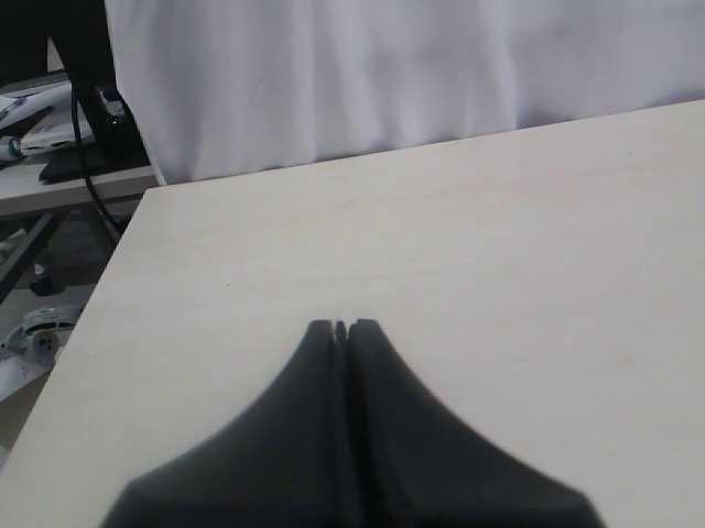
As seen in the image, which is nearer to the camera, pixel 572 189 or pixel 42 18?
pixel 572 189

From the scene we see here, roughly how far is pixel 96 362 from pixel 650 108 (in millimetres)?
680

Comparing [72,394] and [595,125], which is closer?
[72,394]

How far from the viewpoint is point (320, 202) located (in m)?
0.600

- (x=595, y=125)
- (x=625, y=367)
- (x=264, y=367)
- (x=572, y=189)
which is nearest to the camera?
(x=625, y=367)

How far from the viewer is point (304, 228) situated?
0.558 meters

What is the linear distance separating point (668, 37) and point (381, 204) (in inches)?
15.66

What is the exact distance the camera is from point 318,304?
45.0 cm

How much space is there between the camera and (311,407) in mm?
80

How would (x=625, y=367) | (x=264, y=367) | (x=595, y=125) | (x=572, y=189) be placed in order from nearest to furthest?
(x=625, y=367) → (x=264, y=367) → (x=572, y=189) → (x=595, y=125)

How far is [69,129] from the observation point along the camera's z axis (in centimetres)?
84.5

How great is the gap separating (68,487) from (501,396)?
27.3 cm

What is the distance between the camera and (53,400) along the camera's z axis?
0.401m

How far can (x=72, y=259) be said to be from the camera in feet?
6.159

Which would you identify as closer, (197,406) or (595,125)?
(197,406)

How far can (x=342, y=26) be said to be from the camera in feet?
2.000

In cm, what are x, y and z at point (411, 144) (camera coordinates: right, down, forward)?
(7.8, -12.2, 69.1)

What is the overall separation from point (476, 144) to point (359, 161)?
14.5 centimetres

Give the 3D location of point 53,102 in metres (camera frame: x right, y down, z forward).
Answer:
(-0.513, -0.237, 0.947)

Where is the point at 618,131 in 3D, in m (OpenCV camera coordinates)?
(0.312, -0.126, 0.637)

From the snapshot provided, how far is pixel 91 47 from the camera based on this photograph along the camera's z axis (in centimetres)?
71.3

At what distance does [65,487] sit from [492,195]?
0.437 metres

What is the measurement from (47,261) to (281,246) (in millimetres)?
1665
